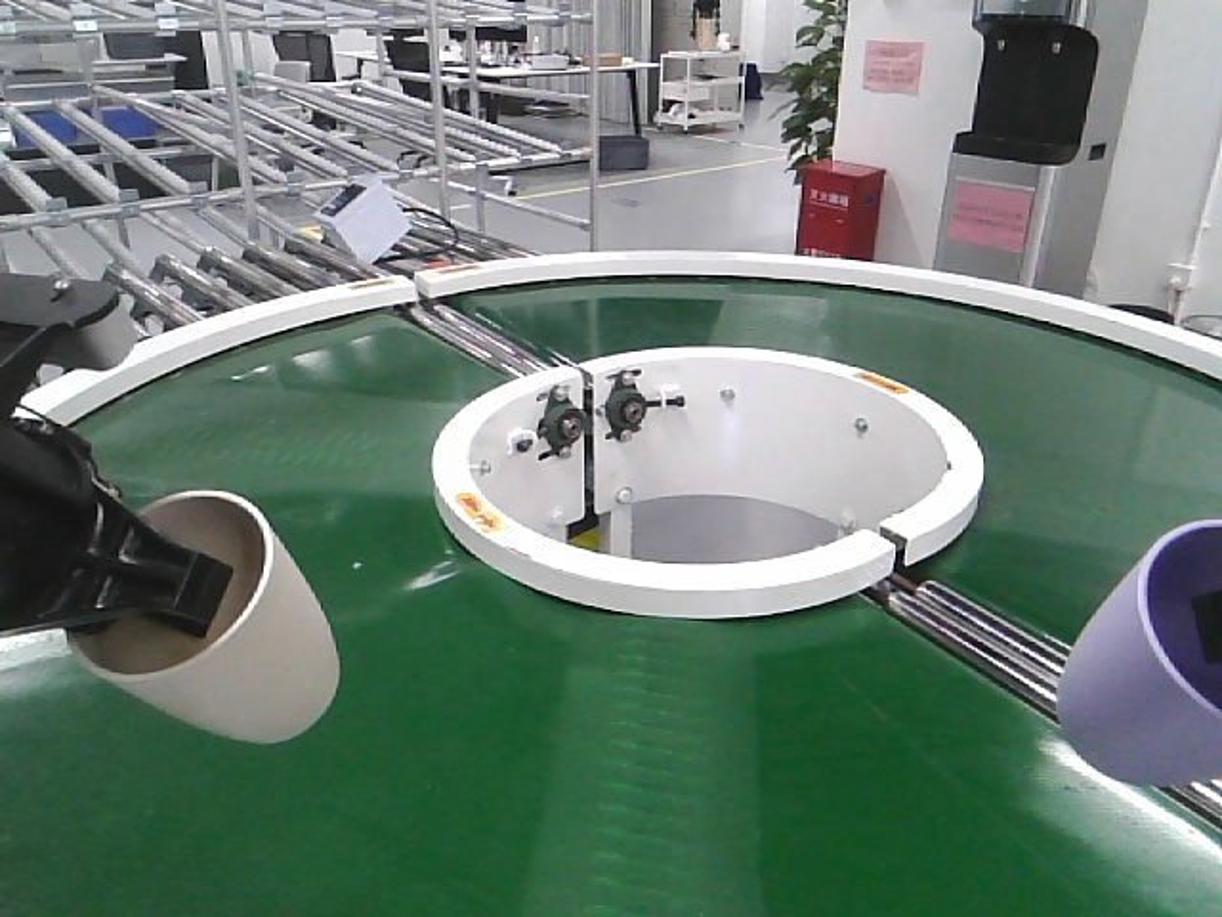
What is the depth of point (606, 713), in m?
0.75
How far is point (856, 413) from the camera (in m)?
1.27
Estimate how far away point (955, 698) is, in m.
0.77
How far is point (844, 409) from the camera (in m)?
1.29
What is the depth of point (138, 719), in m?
0.75
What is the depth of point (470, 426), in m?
1.14
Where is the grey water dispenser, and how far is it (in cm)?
(1028, 205), 332.0 cm
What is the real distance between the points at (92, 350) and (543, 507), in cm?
101.4
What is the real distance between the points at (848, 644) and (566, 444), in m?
0.56
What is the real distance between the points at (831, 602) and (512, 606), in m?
0.30
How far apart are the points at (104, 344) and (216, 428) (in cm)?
97.3
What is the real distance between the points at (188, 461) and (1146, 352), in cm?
138.1
